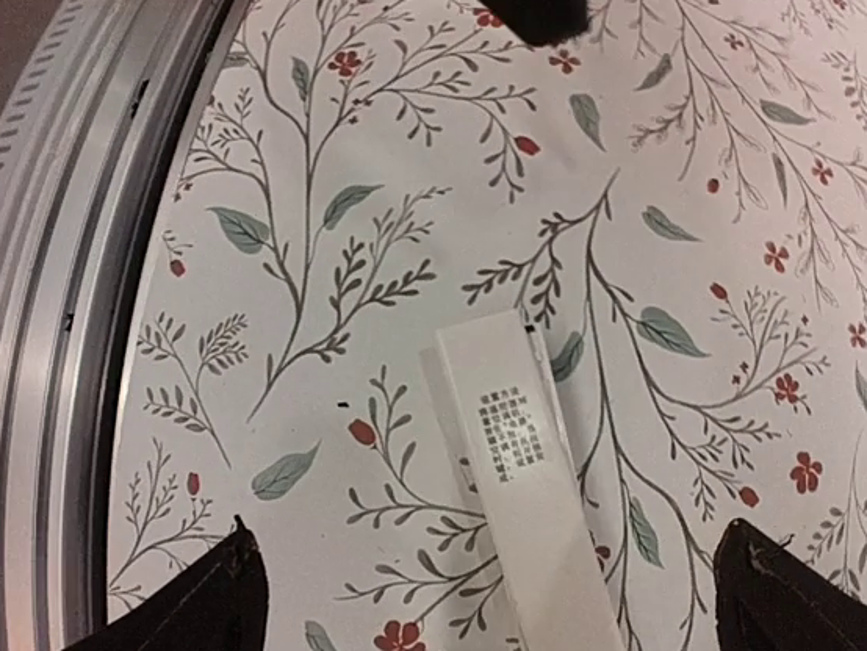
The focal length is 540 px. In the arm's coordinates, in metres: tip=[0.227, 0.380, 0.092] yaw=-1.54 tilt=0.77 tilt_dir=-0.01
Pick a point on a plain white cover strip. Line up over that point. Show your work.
Plain white cover strip: at (520, 463)
Going straight down, the gripper lands at: (483, 528)
Offset right in the picture ≈ 0.012 m
Offset up in the picture ≈ 0.019 m
Picture right, in the arm's axes = (cos(yaw), sin(yaw)) = (cos(-1.54), sin(-1.54)) = (0.031, -1.000)
Picture up, in the arm's axes = (-sin(yaw), cos(yaw)) = (1.000, 0.031)
Move = offset right × picture right + offset up × picture up = 0.012 × (0.031, -1.000) + 0.019 × (1.000, 0.031) = (0.019, -0.011) m
New position = tip + move = (0.227, 0.380) + (0.019, -0.011) = (0.246, 0.369) m
Distance to move = √(0.019² + (-0.011)²) = 0.022 m
Already lined up (within 0.02 m)? 0.022 ≥ 0.02, so no
